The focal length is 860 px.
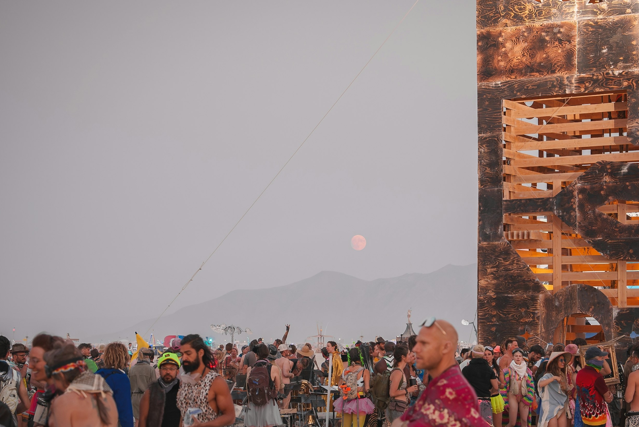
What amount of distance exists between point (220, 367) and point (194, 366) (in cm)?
1337

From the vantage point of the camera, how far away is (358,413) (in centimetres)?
1439

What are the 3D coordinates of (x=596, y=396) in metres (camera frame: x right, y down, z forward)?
(3.34, 2.20, 10.18)

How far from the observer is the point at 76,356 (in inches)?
219

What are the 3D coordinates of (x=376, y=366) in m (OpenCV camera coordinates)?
(0.97, 2.62, 14.62)

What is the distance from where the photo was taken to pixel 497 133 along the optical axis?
21441 millimetres

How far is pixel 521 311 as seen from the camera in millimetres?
20597

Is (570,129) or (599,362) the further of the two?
(570,129)

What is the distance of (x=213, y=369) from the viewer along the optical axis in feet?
25.0

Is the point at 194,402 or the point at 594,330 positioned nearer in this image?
the point at 194,402

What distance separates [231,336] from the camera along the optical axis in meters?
53.0

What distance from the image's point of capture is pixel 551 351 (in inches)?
699

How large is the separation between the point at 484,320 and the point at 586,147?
4993mm

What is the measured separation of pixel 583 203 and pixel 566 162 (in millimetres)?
1420

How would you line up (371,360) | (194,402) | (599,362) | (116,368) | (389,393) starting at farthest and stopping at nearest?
1. (371,360)
2. (389,393)
3. (599,362)
4. (116,368)
5. (194,402)

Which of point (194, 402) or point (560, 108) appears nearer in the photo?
point (194, 402)

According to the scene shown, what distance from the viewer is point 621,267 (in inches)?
791

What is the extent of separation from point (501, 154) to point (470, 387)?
17.3 metres

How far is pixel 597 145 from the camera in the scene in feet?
68.4

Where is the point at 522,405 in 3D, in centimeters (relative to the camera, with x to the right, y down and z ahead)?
(342, 325, 1431)

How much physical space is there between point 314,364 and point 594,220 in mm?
7561

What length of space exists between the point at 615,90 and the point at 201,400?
16.4 metres

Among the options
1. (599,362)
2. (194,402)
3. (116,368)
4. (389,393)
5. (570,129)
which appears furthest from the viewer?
(570,129)
